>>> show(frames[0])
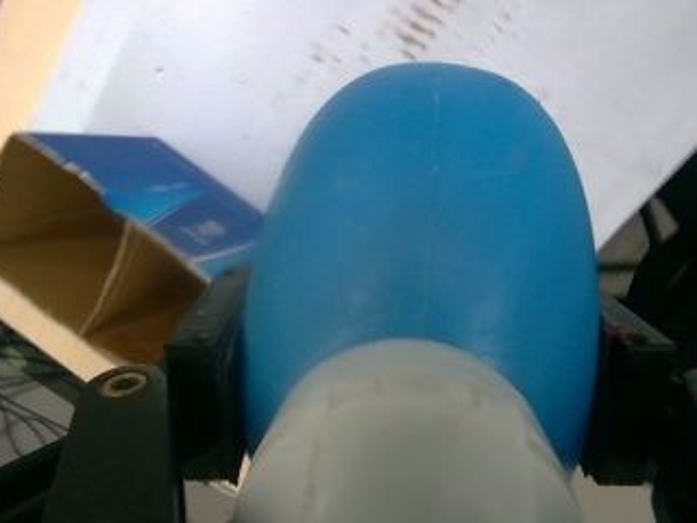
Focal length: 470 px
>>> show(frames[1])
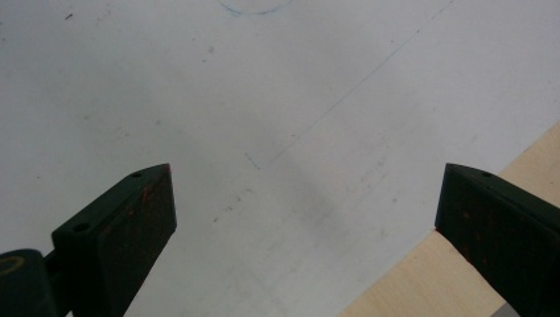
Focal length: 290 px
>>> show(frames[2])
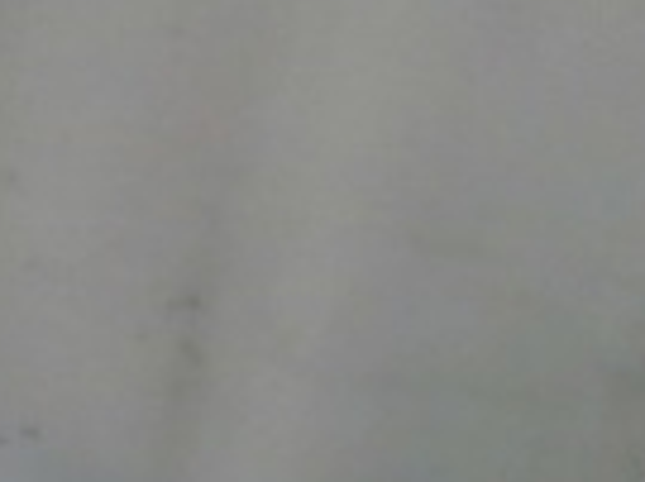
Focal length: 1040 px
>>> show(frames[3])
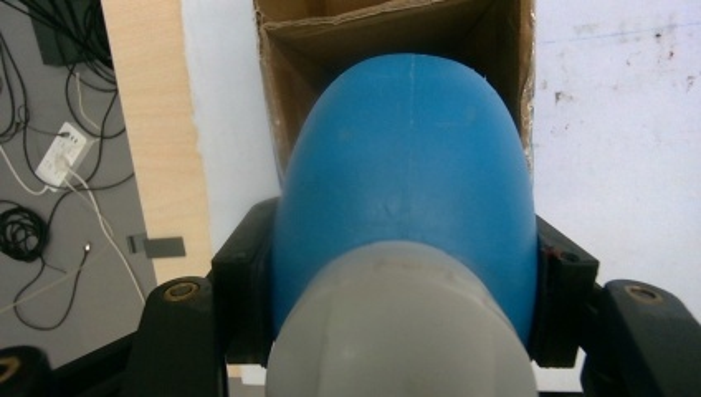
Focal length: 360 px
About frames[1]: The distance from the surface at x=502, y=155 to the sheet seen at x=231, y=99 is 20.3 cm.
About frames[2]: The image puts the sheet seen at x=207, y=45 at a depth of 23.4 cm.
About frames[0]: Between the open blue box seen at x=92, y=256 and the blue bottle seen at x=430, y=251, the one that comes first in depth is the blue bottle.
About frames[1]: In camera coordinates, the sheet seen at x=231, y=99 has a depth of 18.7 cm.
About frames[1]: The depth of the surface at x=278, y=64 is 18.9 cm.
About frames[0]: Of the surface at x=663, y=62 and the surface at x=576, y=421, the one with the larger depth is the surface at x=663, y=62.
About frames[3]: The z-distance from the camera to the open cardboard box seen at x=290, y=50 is 15.8 cm.
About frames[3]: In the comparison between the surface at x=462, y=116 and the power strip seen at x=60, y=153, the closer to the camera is the surface at x=462, y=116.
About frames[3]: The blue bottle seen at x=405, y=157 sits 7.4 cm from the camera.
